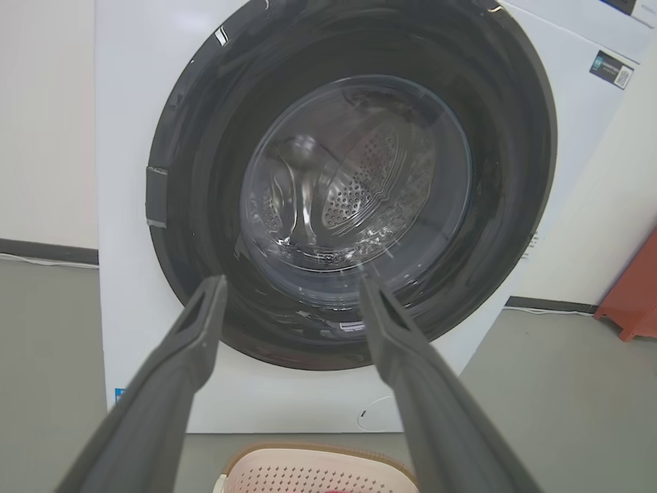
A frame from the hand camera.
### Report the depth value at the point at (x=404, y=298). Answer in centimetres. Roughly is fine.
About 53 centimetres

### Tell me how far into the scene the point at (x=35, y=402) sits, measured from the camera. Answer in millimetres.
About 533 millimetres

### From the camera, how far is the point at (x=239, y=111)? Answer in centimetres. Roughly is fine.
About 35 centimetres

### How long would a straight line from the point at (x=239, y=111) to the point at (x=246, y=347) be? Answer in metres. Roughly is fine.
About 0.30 metres

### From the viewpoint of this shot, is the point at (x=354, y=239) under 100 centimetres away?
Yes

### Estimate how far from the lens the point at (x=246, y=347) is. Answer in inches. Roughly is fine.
About 18 inches

